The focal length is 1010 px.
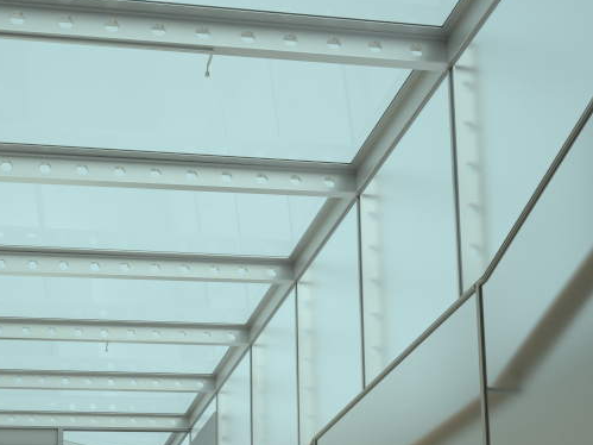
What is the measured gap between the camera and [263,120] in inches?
339

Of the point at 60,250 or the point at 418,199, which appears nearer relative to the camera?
the point at 418,199

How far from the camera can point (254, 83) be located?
819 centimetres

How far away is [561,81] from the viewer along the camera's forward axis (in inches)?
252

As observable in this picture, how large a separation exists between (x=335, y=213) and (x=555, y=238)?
6.86 meters

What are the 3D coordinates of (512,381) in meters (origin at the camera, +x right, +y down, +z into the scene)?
(0.62, 0.44, 3.00)

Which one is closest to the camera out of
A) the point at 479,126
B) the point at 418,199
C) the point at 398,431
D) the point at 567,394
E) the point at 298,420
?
the point at 567,394

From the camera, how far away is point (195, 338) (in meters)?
12.0

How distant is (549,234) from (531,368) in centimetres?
35

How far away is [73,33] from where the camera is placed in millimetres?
7092

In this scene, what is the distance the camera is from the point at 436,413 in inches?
135

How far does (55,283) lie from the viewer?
1074 centimetres

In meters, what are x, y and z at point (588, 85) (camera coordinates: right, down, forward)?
(1.51, -0.64, 6.11)

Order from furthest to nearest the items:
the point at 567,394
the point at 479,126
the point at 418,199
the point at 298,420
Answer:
1. the point at 298,420
2. the point at 418,199
3. the point at 479,126
4. the point at 567,394

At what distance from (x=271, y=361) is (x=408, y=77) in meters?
3.89

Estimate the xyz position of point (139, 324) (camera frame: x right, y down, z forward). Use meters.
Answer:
(-1.78, 1.08, 11.87)

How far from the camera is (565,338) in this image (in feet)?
9.14

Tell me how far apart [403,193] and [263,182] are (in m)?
1.54

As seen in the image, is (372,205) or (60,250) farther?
(60,250)

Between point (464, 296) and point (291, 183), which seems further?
point (291, 183)

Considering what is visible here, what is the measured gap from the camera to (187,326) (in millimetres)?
12048

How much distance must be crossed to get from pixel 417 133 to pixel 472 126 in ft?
3.03

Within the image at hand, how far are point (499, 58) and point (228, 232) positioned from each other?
366cm
